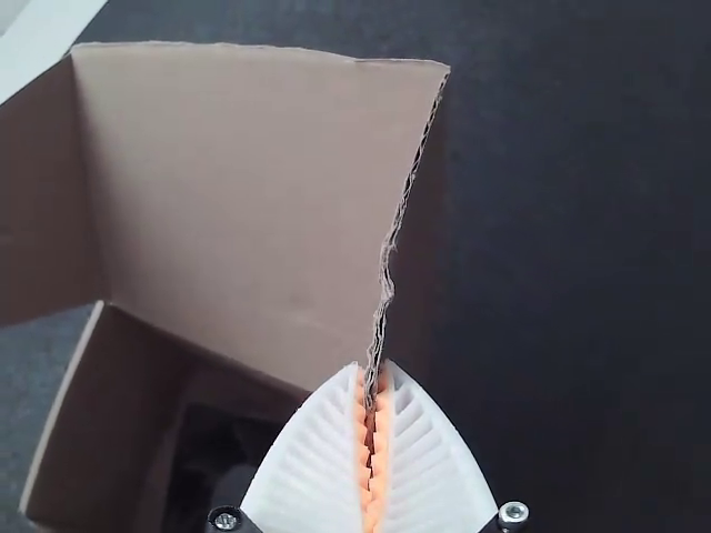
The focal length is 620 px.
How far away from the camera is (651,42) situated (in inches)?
15.14

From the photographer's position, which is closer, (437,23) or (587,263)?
(587,263)

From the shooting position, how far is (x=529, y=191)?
35.2 cm

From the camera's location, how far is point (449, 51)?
421 mm

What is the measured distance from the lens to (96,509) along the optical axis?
11.30 inches

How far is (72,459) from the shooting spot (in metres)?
0.268

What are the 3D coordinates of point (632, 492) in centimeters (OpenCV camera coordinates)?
(13.5, 10.7, 26.2)

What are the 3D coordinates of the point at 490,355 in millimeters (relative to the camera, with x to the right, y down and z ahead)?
(66, 40, 314)

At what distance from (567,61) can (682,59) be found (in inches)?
3.82

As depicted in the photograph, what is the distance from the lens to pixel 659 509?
254 millimetres

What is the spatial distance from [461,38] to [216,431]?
0.325m

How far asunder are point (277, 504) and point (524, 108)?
1.109 ft

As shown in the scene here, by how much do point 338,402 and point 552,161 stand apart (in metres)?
0.272

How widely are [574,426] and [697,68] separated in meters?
0.285

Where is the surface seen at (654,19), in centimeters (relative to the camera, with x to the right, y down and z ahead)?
(23.5, -21.0, 39.5)

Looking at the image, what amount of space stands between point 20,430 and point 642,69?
1.717ft

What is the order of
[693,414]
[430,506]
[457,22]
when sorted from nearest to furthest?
[430,506] → [693,414] → [457,22]

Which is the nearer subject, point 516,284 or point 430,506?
point 430,506

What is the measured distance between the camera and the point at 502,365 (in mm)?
310

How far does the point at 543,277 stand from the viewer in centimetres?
32.6

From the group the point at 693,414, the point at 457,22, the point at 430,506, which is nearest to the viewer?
the point at 430,506

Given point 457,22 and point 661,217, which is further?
point 457,22

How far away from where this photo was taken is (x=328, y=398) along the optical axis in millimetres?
138
